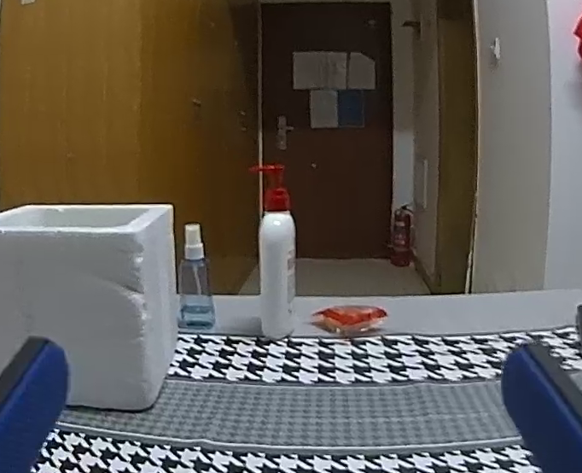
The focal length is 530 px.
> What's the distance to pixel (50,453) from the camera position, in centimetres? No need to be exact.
About 35 centimetres
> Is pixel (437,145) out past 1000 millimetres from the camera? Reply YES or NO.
YES
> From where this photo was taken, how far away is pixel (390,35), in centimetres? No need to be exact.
About 386 centimetres
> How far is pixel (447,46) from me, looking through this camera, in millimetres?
About 2803 millimetres
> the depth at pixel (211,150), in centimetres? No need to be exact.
About 257 centimetres
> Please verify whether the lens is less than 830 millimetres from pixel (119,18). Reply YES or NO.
NO
